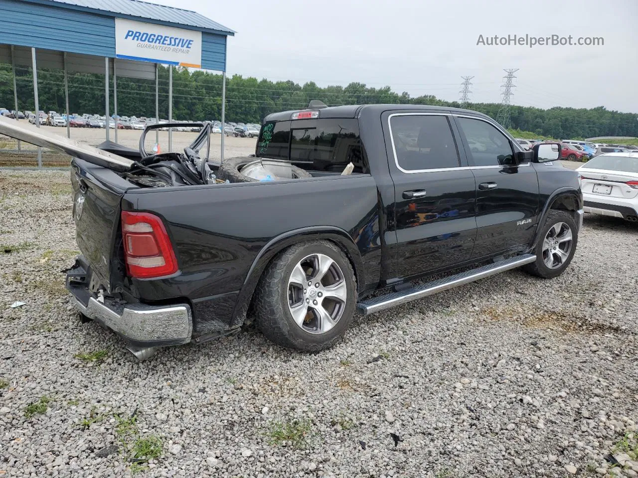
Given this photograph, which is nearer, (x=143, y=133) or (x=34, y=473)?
(x=34, y=473)

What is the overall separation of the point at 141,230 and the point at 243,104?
7958 centimetres

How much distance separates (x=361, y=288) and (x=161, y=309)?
1513 millimetres

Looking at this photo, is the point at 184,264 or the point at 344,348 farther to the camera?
the point at 344,348

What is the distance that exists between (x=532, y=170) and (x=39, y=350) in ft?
15.5

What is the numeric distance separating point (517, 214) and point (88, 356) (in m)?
3.97

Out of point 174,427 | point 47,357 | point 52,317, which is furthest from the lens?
point 52,317

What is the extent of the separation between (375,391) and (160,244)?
1616 millimetres

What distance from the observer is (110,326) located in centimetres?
277

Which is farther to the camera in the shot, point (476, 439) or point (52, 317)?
point (52, 317)

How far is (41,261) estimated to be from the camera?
5.05 m

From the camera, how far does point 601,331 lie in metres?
3.97

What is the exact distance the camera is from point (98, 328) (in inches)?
141

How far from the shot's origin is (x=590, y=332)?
394cm

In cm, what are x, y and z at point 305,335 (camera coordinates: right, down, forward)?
(-10, 67, 318)

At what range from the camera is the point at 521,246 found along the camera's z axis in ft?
15.6

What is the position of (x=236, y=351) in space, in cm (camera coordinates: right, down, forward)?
(-61, 82, 334)

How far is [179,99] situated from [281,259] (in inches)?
3004

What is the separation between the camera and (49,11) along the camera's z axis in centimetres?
1176

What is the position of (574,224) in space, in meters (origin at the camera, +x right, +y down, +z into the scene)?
(2.94, -0.17, 5.26)

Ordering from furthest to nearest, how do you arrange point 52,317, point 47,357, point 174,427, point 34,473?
point 52,317
point 47,357
point 174,427
point 34,473

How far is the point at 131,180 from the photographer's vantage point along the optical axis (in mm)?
3225

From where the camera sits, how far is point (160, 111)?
66812 millimetres
